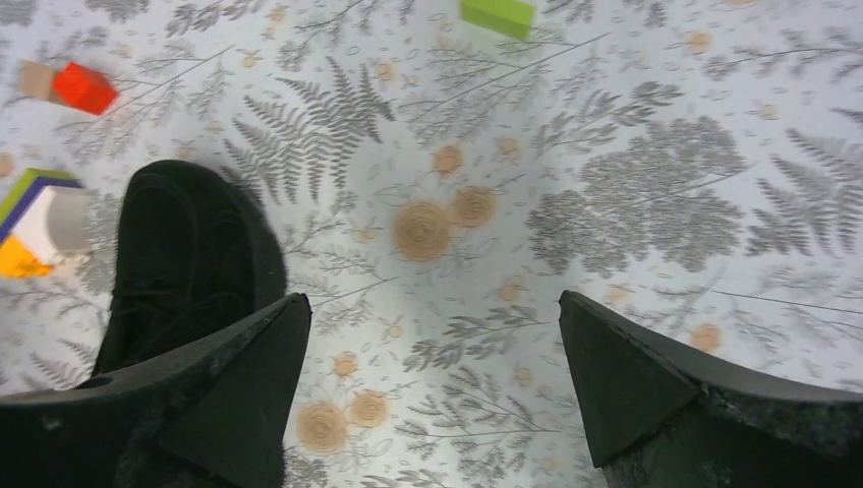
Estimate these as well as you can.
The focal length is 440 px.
**Question:** remaining gripper advance to the shoe @ <188, 264>?
(A) 8.3 centimetres
(B) 3.9 centimetres
(C) 1.8 centimetres
**Answer:** (A) 8.3 centimetres

**Question:** how much do we shift the wrist sideways to center the fingers on the shoe @ <188, 264>
(A) 15.1 centimetres right
(B) 15.1 centimetres left
**Answer:** (B) 15.1 centimetres left

